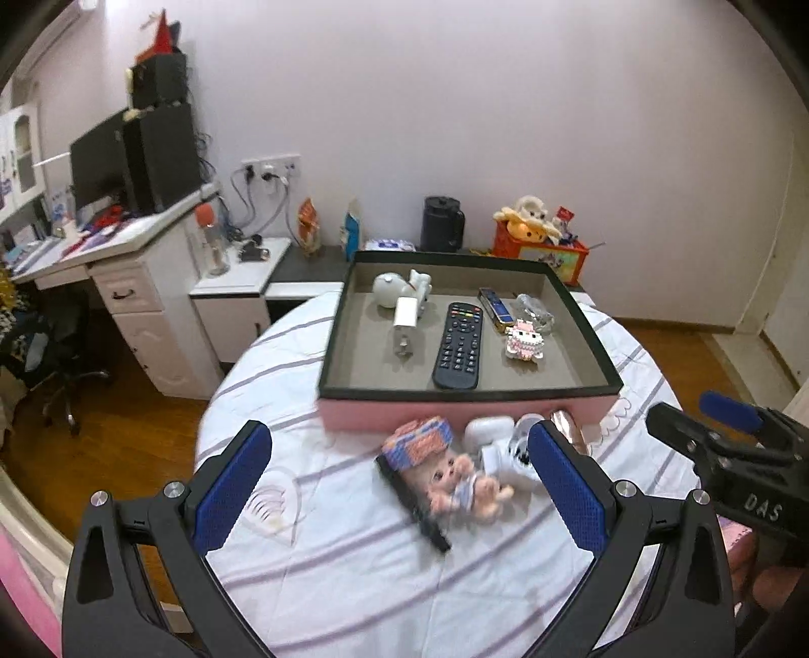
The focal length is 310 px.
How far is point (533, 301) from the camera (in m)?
0.385
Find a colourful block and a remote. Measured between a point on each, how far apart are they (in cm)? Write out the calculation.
Colourful block: at (417, 439), depth ≈ 20.9 cm
Remote: at (456, 346), depth ≈ 32.9 cm
Offset in the image plane ≈ 7.7 cm
Depth offset = 32.9 - 20.9 = 12.0 cm
Straight-line distance = √(offset in the image plane² + depth offset²) = √(7.7² + 12.0²) = 14.3 cm
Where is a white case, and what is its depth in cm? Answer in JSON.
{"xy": [488, 429], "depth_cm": 23.4}
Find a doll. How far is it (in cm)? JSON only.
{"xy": [466, 486], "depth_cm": 19.5}
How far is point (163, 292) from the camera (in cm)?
77.9
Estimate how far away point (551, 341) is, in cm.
36.4
